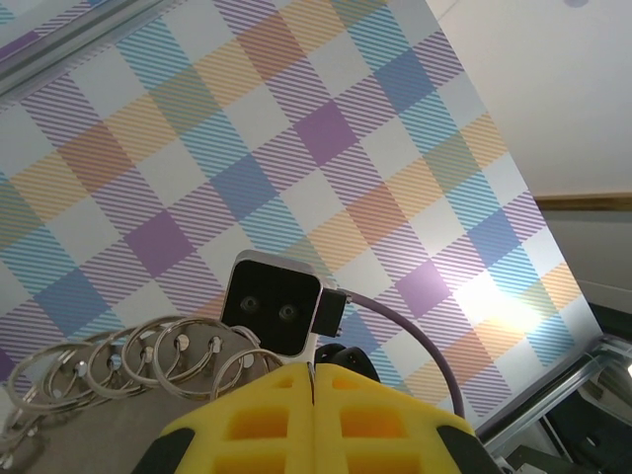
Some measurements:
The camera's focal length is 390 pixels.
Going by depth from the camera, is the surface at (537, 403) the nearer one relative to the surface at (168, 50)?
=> no
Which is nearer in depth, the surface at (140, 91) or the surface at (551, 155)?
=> The surface at (140, 91) is closest.
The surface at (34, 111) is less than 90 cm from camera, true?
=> yes
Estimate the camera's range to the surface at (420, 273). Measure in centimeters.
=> The surface at (420, 273) sits about 75.3 cm away.
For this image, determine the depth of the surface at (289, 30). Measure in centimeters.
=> Approximately 67.5 cm.
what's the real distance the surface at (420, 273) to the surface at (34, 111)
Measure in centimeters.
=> 72.7 cm
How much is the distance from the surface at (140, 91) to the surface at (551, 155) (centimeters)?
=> They're about 225.8 cm apart.
